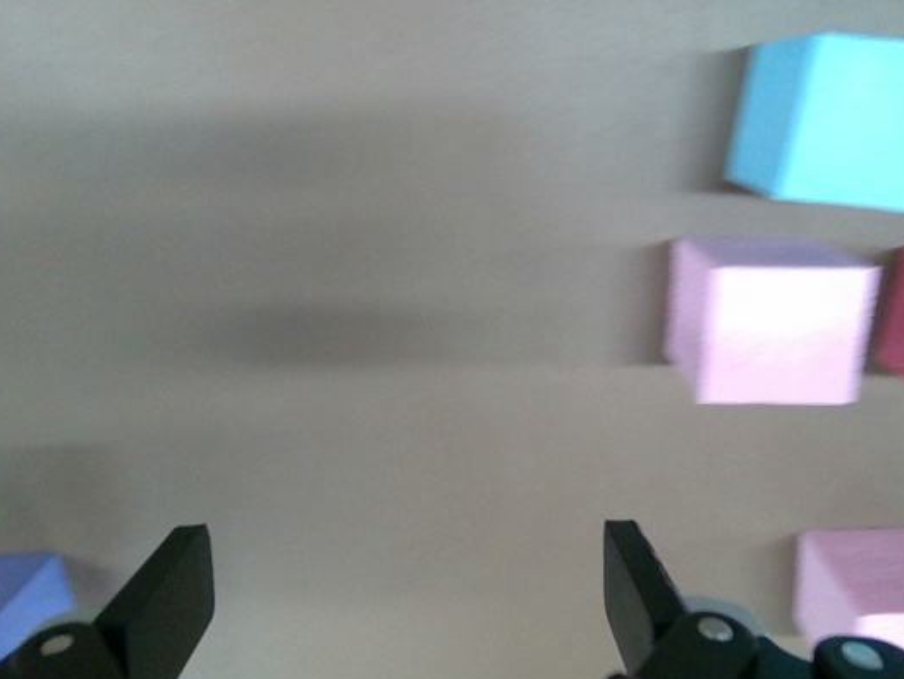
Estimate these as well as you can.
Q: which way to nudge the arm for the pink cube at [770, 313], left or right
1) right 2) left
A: 1)
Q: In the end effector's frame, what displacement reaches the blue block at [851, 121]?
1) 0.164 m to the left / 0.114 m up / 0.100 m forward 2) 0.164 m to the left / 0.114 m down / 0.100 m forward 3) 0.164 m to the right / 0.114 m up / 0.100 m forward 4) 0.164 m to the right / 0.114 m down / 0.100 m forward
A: 3)
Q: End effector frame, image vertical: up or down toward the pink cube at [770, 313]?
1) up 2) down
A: 1)
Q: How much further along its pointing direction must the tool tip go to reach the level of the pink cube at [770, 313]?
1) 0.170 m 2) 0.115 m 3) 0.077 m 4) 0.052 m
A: 2)
